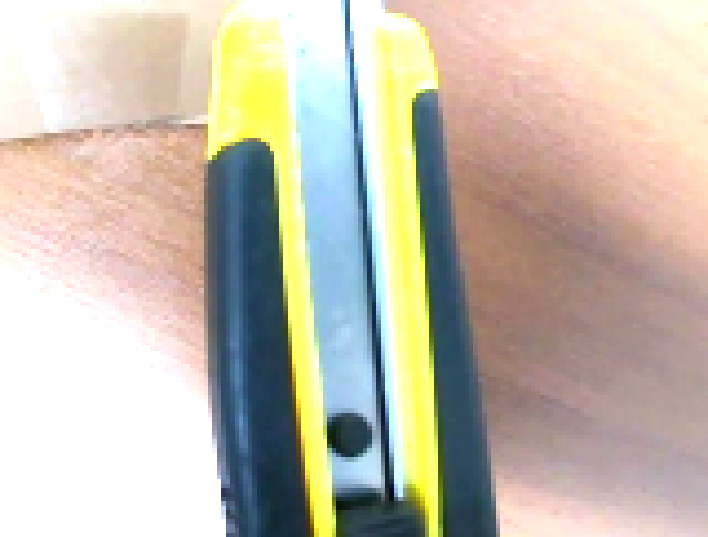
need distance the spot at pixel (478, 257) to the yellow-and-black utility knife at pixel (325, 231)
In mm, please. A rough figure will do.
183 mm

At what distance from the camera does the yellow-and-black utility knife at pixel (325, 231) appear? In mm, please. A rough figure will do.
76 mm

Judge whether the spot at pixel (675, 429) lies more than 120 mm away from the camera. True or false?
true

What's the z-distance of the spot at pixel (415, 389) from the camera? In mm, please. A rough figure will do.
73 mm

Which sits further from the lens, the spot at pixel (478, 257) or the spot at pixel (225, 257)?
the spot at pixel (478, 257)

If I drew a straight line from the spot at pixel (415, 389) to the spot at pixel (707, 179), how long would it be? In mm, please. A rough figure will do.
274 mm

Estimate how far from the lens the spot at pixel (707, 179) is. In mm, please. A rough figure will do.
282 mm

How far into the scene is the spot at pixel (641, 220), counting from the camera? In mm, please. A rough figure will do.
270 mm

